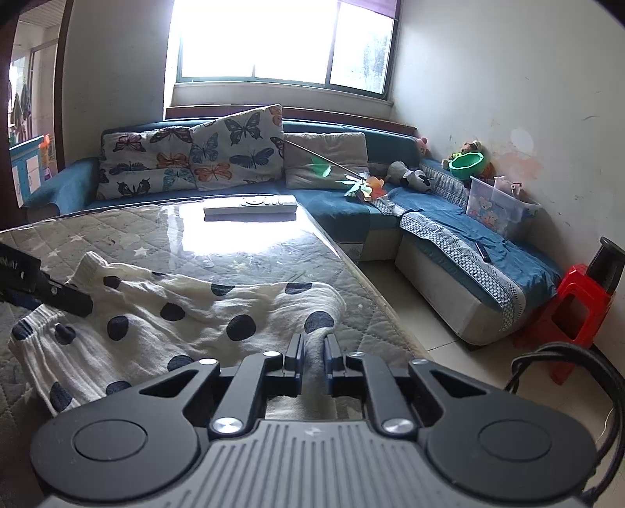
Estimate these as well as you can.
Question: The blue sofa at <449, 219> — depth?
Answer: 146.5 centimetres from the camera.

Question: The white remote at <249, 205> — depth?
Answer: 45.0 centimetres from the camera.

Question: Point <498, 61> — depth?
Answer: 128.3 centimetres from the camera.

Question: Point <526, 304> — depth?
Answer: 98.7 centimetres from the camera.

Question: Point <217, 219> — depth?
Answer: 42.8 centimetres from the camera.

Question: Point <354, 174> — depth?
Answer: 163.0 centimetres from the camera.

